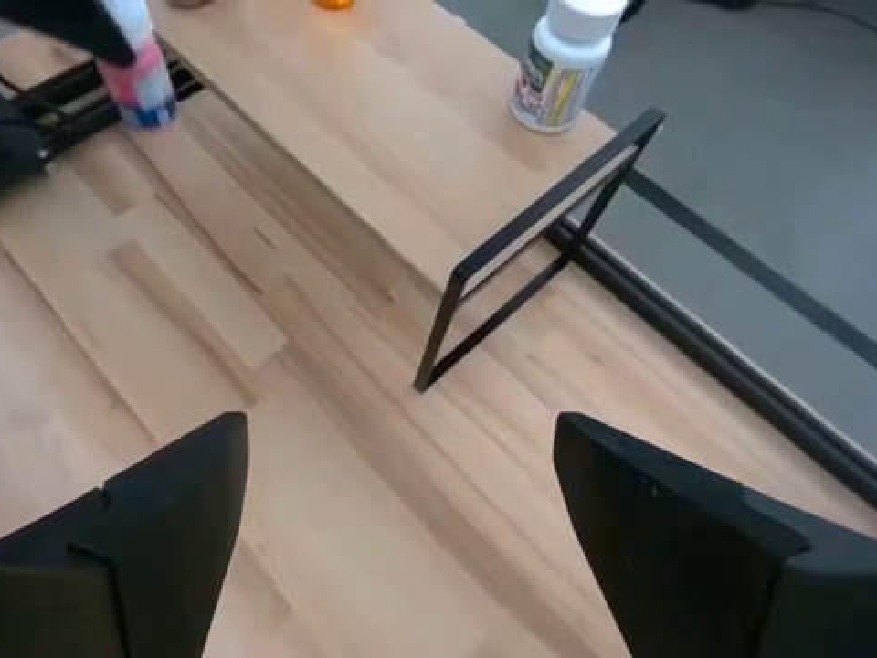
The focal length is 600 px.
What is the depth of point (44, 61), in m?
0.639
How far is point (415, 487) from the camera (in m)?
0.460
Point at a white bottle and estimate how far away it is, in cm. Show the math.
Position in the image: (569, 48)
Endpoints: (531, 47), (598, 72)
Size in pixels = √((598 - 531)² + (72 - 47)²) = 72 px
True size ≈ 4.7 cm
Distance = focal length · true size / size in pixels = 600 · 4.7 / 72 = 39.2 cm
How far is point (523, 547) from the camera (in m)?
0.445
